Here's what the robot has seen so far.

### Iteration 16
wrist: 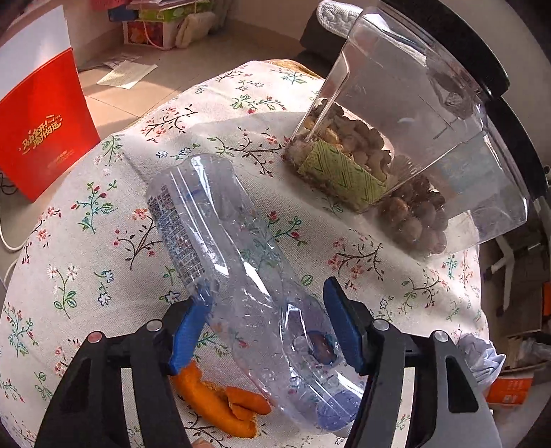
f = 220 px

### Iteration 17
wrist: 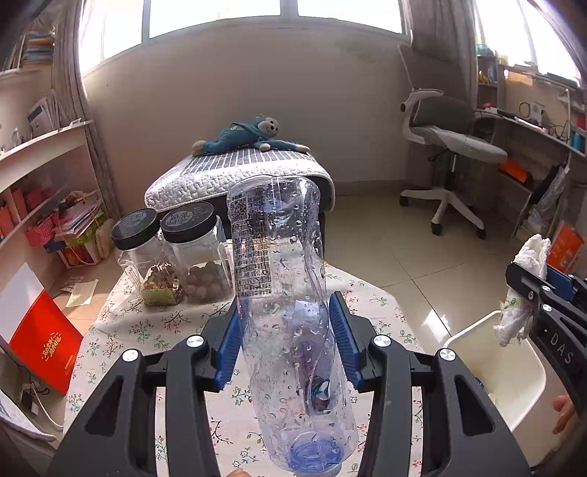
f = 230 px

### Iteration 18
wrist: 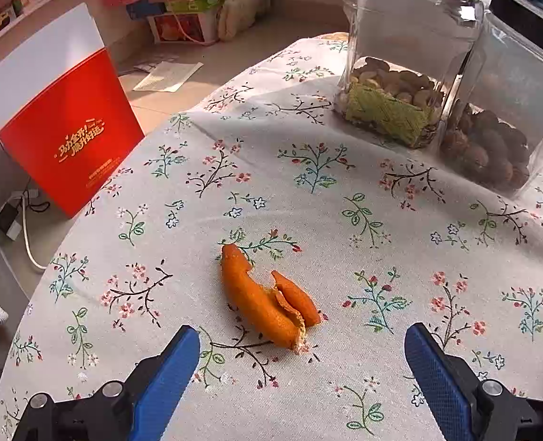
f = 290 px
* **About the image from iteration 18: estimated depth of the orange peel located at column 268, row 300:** 15.2 cm.
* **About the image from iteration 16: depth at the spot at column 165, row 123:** 16.3 cm.
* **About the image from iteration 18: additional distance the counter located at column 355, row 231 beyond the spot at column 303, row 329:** 3.5 cm.
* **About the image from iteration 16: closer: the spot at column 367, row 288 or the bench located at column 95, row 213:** The bench located at column 95, row 213.
